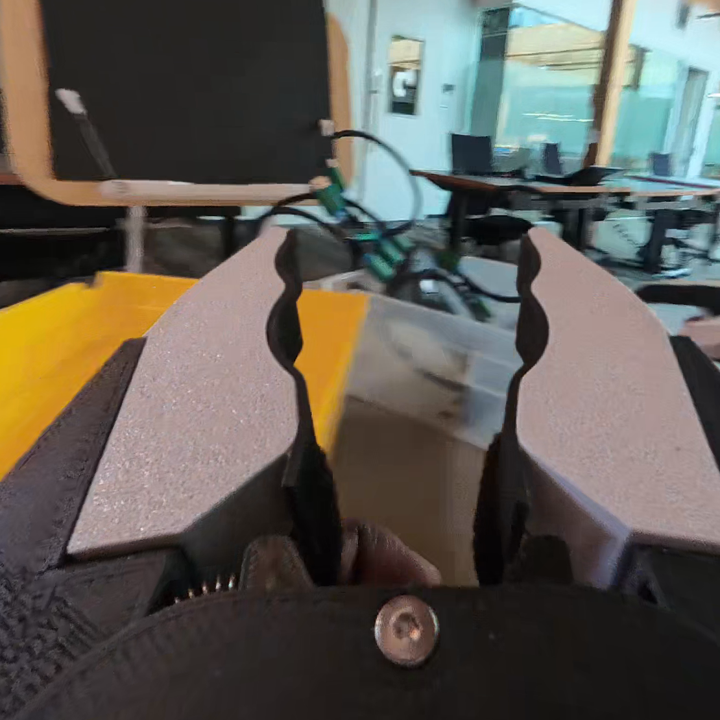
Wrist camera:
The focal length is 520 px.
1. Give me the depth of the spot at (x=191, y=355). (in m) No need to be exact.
0.09
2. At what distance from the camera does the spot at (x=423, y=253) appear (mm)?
541
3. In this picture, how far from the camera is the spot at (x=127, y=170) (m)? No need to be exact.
0.48
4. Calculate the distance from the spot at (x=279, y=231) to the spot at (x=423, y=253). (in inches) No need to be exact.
17
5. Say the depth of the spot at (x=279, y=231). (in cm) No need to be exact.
12
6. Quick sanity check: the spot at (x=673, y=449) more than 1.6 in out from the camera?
yes
